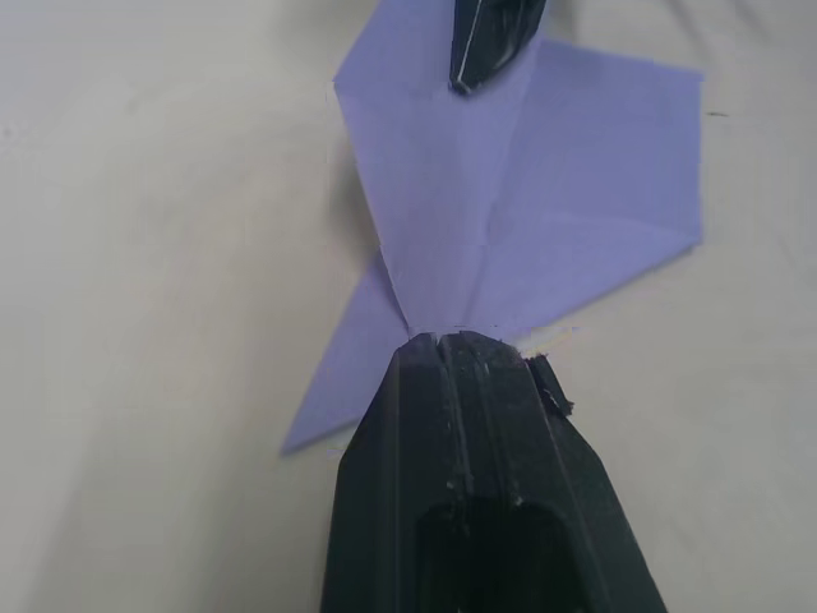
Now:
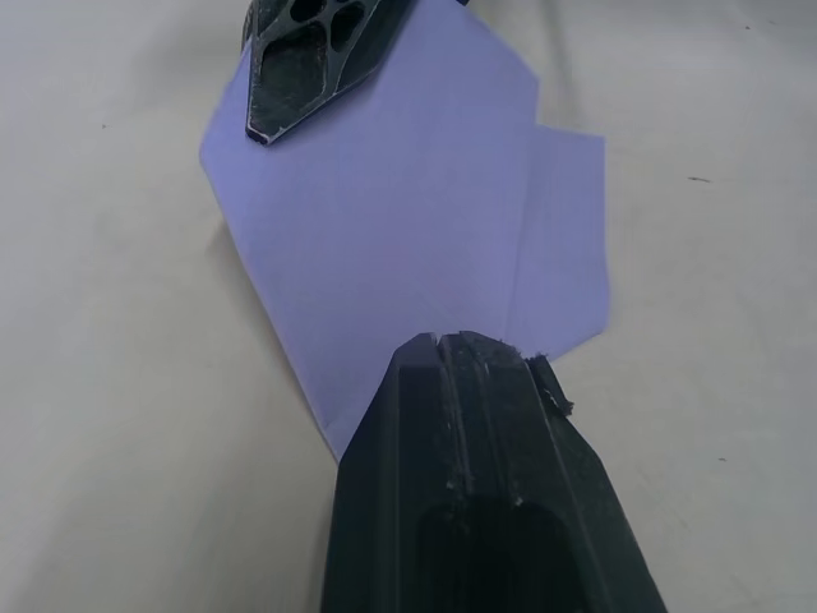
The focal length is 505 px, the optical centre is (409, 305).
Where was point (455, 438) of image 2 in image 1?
on the gripper
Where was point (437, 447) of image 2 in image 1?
on the gripper
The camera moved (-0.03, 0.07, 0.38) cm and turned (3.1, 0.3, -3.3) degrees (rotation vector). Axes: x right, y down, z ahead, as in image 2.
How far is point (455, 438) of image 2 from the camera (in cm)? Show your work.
Match in image 1: it moves with the camera, so can't triangulate
Depth ≈ 6.1 cm
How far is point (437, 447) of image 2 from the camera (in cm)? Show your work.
Match in image 1: it moves with the camera, so can't triangulate
Depth ≈ 6.0 cm
